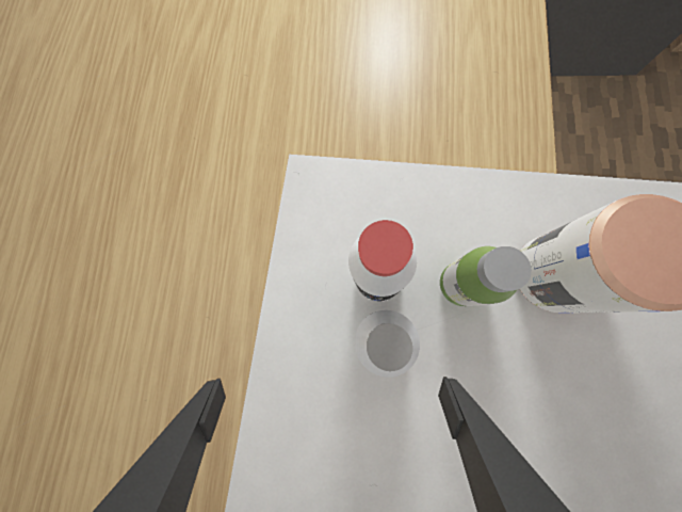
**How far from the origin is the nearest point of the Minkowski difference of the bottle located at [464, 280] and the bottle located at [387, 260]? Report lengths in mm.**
around 37 mm

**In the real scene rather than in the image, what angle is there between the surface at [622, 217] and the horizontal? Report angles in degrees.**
around 0°

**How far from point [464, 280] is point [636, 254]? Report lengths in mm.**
around 99 mm

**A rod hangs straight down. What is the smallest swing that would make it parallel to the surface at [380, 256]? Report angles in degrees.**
around 90°

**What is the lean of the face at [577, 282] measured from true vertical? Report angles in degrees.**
around 0°

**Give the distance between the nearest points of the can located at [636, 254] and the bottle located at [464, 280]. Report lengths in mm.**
around 26 mm

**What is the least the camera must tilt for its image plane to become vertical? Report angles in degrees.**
around 77°

